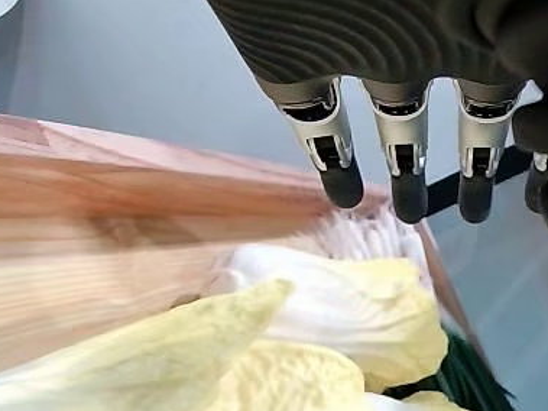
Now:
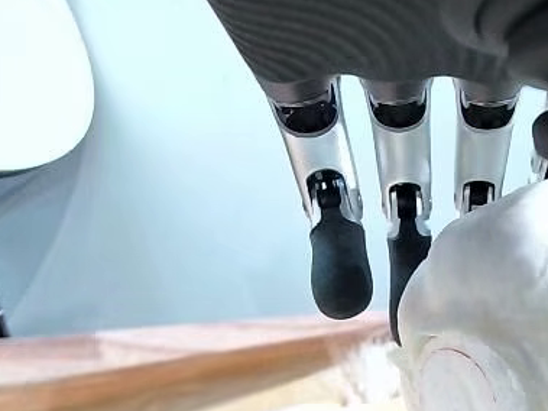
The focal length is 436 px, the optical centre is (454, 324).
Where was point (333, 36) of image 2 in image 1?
on the gripper
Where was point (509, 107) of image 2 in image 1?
on the gripper
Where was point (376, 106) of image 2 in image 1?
on the gripper
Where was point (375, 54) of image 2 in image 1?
on the gripper
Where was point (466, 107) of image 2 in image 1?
on the gripper
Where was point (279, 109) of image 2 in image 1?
on the gripper
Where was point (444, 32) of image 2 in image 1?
on the gripper
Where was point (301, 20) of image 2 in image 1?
on the gripper
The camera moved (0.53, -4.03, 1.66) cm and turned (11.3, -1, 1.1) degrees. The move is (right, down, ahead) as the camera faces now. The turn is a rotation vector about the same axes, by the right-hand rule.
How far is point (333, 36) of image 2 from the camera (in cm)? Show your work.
Same point in image 1: it moves with the camera, so can't triangulate
Estimated depth ≈ 7.7 cm
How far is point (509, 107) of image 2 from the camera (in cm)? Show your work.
Same point in image 1: it moves with the camera, so can't triangulate
Estimated depth ≈ 13.2 cm
